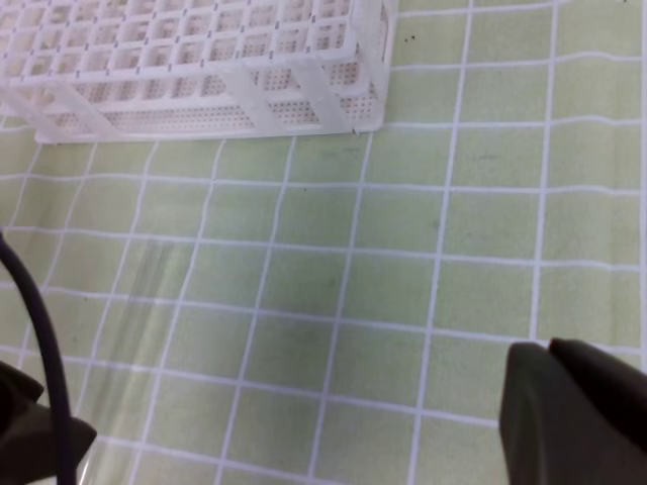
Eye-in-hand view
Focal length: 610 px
From the lens, point (x=105, y=320) is about 36.4 cm away.
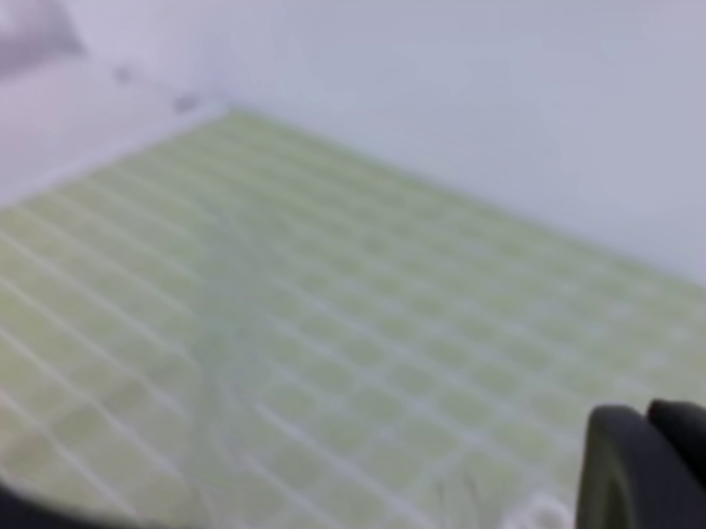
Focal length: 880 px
From the lens, point (x=267, y=201) is about 88.4 cm away.
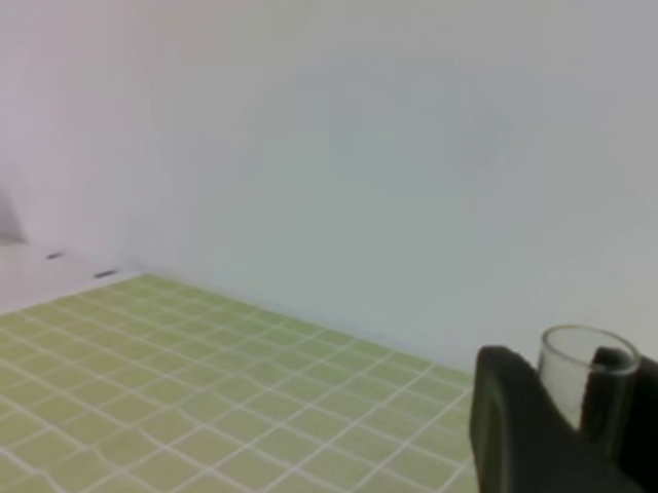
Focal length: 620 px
From the lens, point (x=574, y=108) is about 49.7 cm away.
